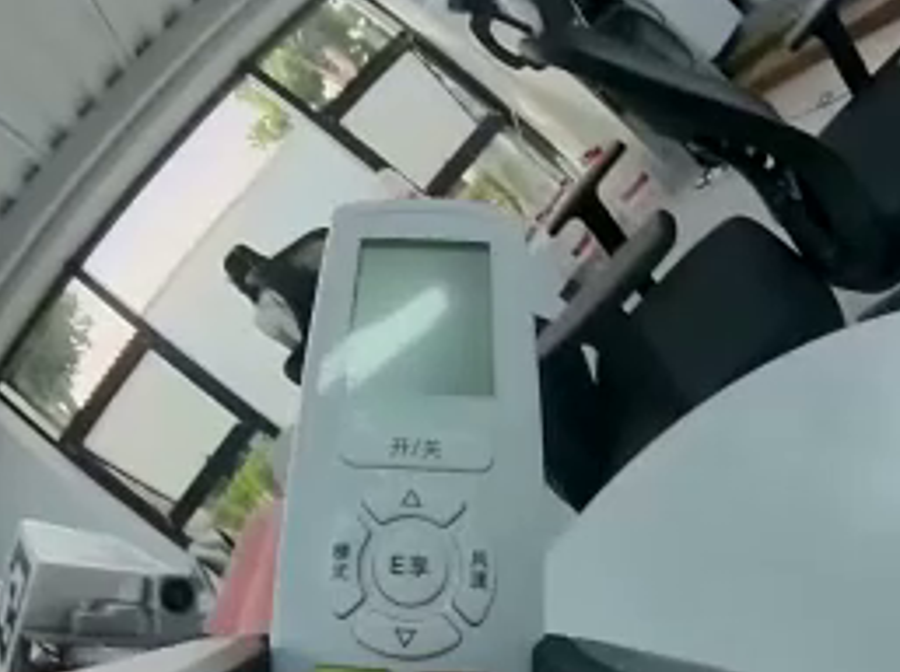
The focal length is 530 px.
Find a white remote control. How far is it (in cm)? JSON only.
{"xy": [407, 551], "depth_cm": 9.1}
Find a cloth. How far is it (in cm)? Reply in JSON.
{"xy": [239, 600], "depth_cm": 15.5}
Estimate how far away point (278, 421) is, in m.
3.23
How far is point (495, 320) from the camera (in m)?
0.10
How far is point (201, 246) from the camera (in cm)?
316.0
